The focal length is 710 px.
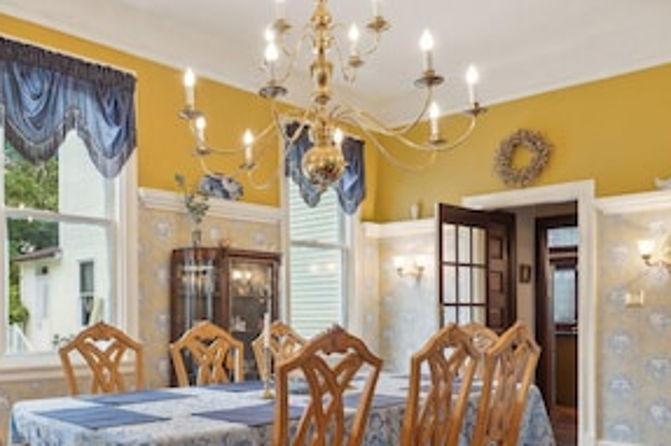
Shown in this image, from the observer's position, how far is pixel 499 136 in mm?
6660

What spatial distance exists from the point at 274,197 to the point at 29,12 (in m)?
2.49

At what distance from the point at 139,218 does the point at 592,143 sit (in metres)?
3.58

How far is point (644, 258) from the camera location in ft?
18.8

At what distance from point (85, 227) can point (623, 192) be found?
13.2 ft

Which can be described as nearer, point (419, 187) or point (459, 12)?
point (459, 12)

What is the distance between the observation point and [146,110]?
5.16 metres

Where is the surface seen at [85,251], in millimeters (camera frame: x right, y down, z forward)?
(-1713, 185, 4699)

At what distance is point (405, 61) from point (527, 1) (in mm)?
1270

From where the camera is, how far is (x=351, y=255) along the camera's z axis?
7.01m

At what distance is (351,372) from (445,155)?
482 centimetres

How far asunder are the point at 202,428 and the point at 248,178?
3.79 m

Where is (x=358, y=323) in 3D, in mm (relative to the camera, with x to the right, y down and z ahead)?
(198, 981, 6930)

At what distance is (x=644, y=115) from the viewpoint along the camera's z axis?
235 inches

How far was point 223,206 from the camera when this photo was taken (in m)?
5.65

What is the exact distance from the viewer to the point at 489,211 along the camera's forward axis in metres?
6.79

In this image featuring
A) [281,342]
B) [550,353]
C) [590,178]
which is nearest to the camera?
[281,342]

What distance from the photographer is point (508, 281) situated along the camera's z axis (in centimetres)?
697

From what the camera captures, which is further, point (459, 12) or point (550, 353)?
point (550, 353)

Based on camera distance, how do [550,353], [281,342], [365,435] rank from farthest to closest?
[550,353] > [281,342] > [365,435]

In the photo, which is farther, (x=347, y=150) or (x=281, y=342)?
(x=347, y=150)

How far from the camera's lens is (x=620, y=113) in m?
6.06

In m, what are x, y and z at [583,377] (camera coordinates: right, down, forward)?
(1.91, 1.25, 5.94)
